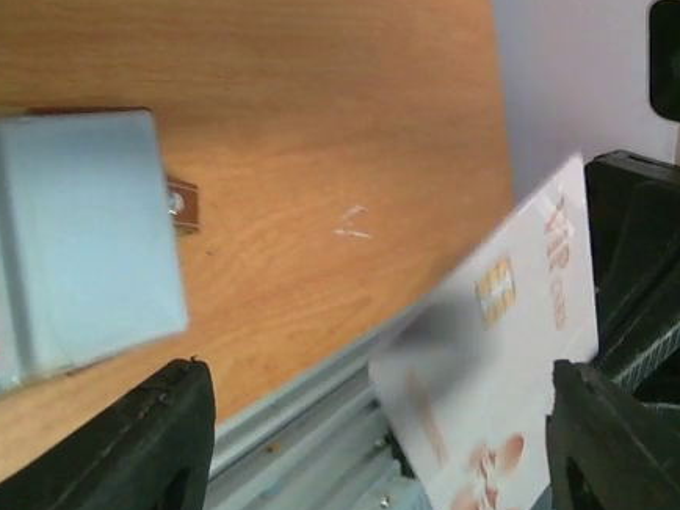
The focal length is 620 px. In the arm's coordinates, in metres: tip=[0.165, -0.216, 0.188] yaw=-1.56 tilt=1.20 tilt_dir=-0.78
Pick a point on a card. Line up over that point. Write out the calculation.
Card: at (462, 380)
Where the gripper would land: (379, 393)
Error right in the picture: about 0.016 m
Error up in the picture: about 0.002 m
Picture right, in the arm's axes = (cos(yaw), sin(yaw)) = (cos(-1.56), sin(-1.56)) = (0.011, -1.000)
Picture up, in the arm's axes = (-sin(yaw), cos(yaw)) = (1.000, 0.011)
Move = error right * picture right + error up * picture up = 0.016 * (0.011, -1.000) + 0.002 * (1.000, 0.011) = (0.002, -0.016) m
Goal = tip + move = (0.165, -0.216) + (0.002, -0.016) = (0.167, -0.232) m
Distance to move = sqrt(0.002^2 + (-0.016)^2) = 0.016 m
Lined up to begin with (within 0.02 m)? 0.016 < 0.02, so yes
